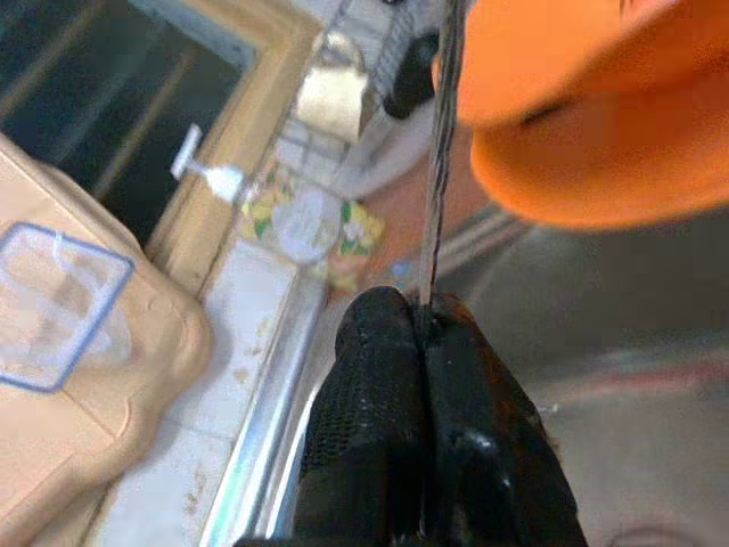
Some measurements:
Operator: Looking at this photo, what's the depth of the spot at (592, 222)?
Robot: 15.3 cm
Operator: Estimate the distance that separates the spot at (327, 161) and the spot at (640, 217).
Robot: 45.3 cm
Operator: Is the spot at (327, 161) in front of the spot at (690, 523), as seen from the camera?
Robot: No
